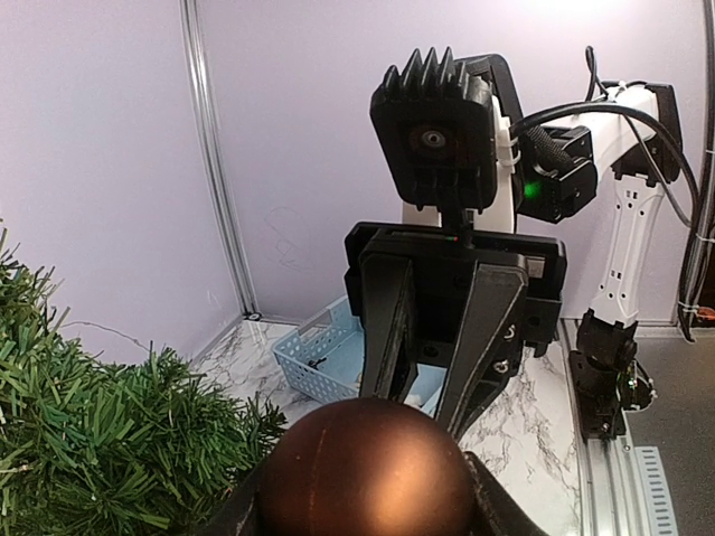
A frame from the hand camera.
1. Which one is deeper in the image, pixel (689, 334) or pixel (225, 138)?
Pixel (225, 138).
2. From the camera's point of view, is pixel (657, 279) more than 16 inches away?
Yes.
3. Is pixel (184, 339) further back in the scene than pixel (69, 200)?
Yes.
4. Which sits closer to the camera, pixel (83, 116) or pixel (216, 361), in this frame?
Pixel (83, 116).
5. how far apart pixel (689, 334) and pixel (657, 279)
5.5 inches.
